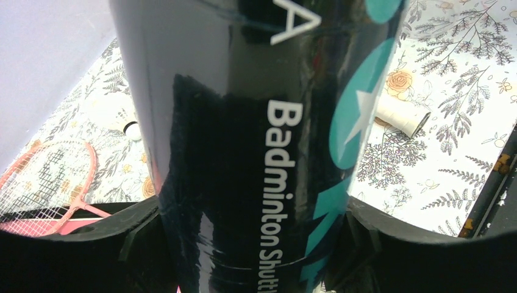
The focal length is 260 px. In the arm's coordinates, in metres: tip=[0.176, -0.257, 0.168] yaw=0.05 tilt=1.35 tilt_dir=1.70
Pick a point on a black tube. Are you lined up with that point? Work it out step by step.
Black tube: pixel (253, 82)
Where the gripper would land if it went straight down: (308, 227)
Offset right in the image ≈ 0.036 m (measured parallel to the ground, though from here the point appears left of the landing spot)
Offset up in the image ≈ -0.016 m (measured parallel to the ground, though from here the point appears above the landing spot)
Image right, in the arm's axes = (cos(yaw), sin(yaw)) = (cos(0.05), sin(0.05)) = (0.999, 0.050)
Image up, in the arm's axes = (-sin(yaw), cos(yaw)) = (-0.050, 0.999)
Move = offset right × image right + offset up × image up = 0.036 × (0.999, 0.050) + (-0.016) × (-0.050, 0.999) = (0.037, -0.014) m
New position = tip + move = (0.176, -0.257) + (0.037, -0.014) = (0.213, -0.271) m
Distance to move = √(0.037² + (-0.014)²) = 0.040 m
Lined up (within 0.02 m)? 0.040 ≥ 0.02, so no
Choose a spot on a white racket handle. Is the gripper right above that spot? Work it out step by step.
White racket handle: pixel (397, 112)
Where the gripper would land if it went straight down: (308, 227)
Offset right in the image ≈ 0.107 m
Offset up in the image ≈ 0.105 m
Image right, in the arm's axes = (cos(yaw), sin(yaw)) = (cos(0.05), sin(0.05)) = (0.999, 0.050)
Image up, in the arm's axes = (-sin(yaw), cos(yaw)) = (-0.050, 0.999)
Move = offset right × image right + offset up × image up = 0.107 × (0.999, 0.050) + 0.105 × (-0.050, 0.999) = (0.102, 0.110) m
New position = tip + move = (0.176, -0.257) + (0.102, 0.110) = (0.278, -0.147) m
Distance to move = √(0.102² + 0.110²) = 0.150 m
Lined up (within 0.02 m)? 0.150 ≥ 0.02, so no
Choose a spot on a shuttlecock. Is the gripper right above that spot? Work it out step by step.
Shuttlecock: pixel (117, 121)
Where the gripper would land if it went straight down: (308, 227)
Offset right in the image ≈ -0.292 m
Offset up in the image ≈ 0.180 m
Image right, in the arm's axes = (cos(yaw), sin(yaw)) = (cos(0.05), sin(0.05)) = (0.999, 0.050)
Image up, in the arm's axes = (-sin(yaw), cos(yaw)) = (-0.050, 0.999)
Move = offset right × image right + offset up × image up = -0.292 × (0.999, 0.050) + 0.180 × (-0.050, 0.999) = (-0.301, 0.165) m
New position = tip + move = (0.176, -0.257) + (-0.301, 0.165) = (-0.125, -0.092) m
Distance to move = √((-0.301)² + 0.165²) = 0.343 m
Lined up (within 0.02 m)? 0.343 ≥ 0.02, so no
